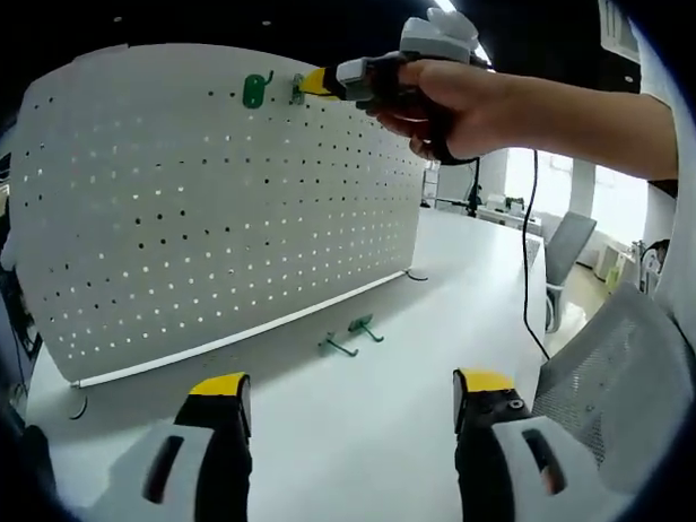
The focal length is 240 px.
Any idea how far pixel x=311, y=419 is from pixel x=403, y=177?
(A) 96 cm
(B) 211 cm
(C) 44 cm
(C) 44 cm
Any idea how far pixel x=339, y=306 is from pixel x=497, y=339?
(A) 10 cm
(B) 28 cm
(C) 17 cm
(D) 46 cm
(B) 28 cm
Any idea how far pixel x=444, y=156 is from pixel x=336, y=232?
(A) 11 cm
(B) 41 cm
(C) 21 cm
(C) 21 cm
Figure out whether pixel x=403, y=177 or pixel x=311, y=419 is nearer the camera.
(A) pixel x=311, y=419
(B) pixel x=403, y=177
(A) pixel x=311, y=419
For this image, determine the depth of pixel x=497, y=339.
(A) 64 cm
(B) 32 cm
(B) 32 cm
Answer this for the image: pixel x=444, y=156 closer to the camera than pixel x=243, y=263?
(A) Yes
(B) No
(A) Yes
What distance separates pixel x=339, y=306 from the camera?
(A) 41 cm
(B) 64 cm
(A) 41 cm
